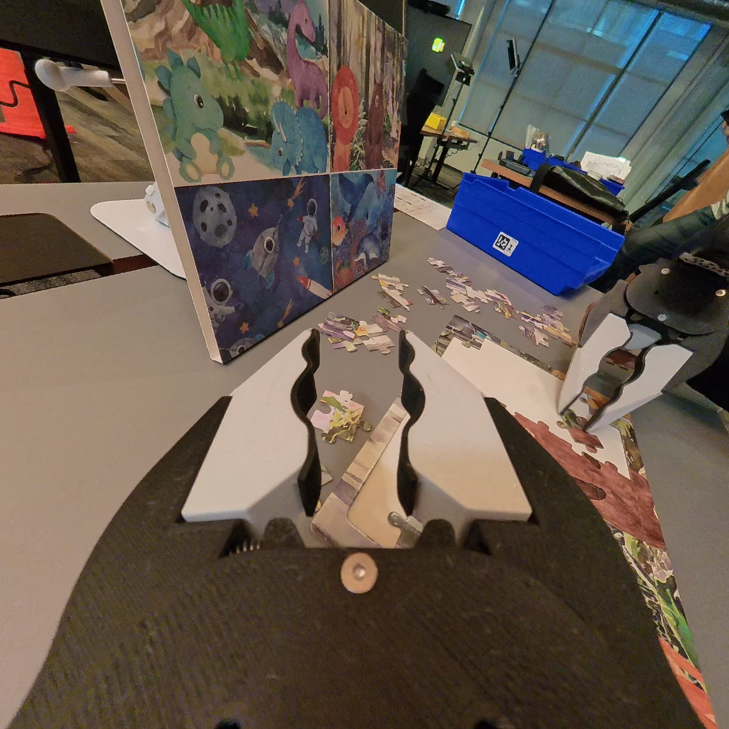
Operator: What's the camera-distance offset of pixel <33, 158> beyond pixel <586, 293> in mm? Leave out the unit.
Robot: 1114
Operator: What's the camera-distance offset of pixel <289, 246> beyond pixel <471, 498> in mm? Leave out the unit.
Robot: 178
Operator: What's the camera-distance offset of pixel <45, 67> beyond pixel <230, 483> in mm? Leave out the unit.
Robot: 63
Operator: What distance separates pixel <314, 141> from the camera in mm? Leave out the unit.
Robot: 235
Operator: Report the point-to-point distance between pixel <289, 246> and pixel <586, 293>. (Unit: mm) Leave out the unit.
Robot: 629
